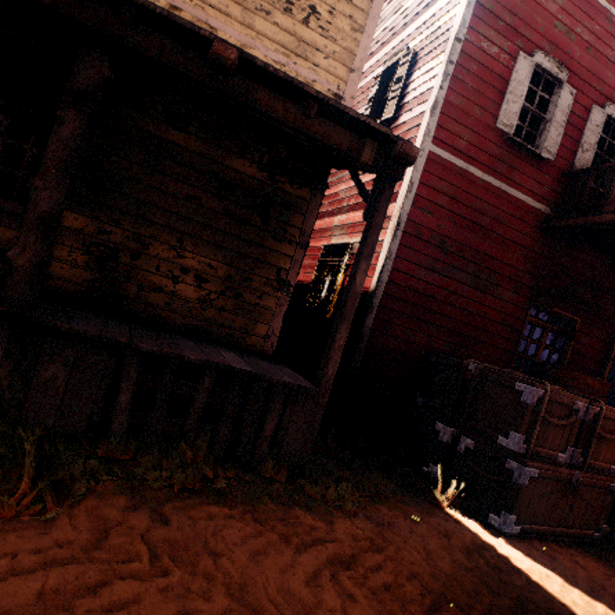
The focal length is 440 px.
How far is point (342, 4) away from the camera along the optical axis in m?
6.54

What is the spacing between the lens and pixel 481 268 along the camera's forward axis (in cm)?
808

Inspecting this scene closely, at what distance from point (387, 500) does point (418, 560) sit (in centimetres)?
123

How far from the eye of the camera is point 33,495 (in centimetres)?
278

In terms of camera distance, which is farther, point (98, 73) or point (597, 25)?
point (597, 25)

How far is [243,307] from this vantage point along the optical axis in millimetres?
6414

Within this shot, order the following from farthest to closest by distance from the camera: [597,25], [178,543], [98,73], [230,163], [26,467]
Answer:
[597,25]
[230,163]
[98,73]
[178,543]
[26,467]

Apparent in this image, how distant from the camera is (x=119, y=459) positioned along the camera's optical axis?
387cm

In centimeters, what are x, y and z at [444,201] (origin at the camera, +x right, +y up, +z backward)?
(233, 181, -764)

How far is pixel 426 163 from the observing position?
7.44 meters

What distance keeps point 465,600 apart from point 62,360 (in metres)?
3.87

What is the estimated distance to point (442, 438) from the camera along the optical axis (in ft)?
20.4

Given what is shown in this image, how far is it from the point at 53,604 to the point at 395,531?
3.05 meters

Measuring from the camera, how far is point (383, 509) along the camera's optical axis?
4.67 metres

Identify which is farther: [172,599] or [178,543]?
[178,543]

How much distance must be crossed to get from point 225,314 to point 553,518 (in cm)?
498

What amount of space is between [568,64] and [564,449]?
7065 millimetres

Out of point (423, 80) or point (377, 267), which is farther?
point (423, 80)

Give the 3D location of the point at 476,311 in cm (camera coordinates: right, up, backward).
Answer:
(307, -9, -812)

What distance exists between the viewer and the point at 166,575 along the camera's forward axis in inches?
101

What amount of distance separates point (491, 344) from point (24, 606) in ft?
26.0

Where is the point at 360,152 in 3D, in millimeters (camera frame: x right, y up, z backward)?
(536, 1587, -4594)

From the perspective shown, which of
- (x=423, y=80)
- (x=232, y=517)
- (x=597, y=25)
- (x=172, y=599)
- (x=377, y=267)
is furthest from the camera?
(x=597, y=25)
